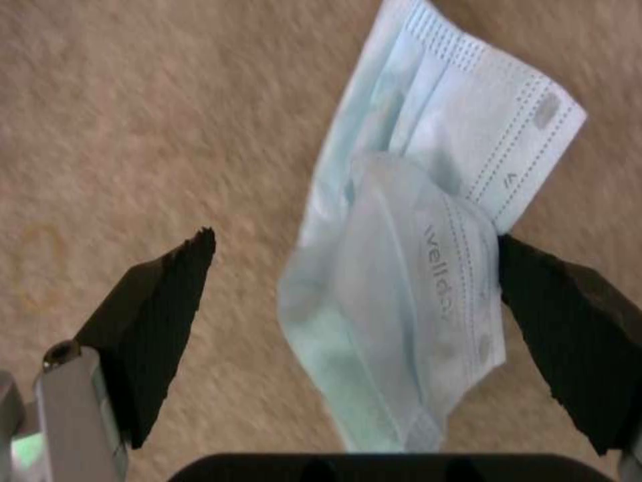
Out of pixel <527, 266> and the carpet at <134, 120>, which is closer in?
Pixel <527, 266> sits closer.
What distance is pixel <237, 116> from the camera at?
Maybe 0.153 m.
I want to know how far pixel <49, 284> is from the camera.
Somewhere near 0.196 m.
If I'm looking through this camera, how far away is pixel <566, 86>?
0.113 m or so.
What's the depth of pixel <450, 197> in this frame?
Close to 0.113 m.
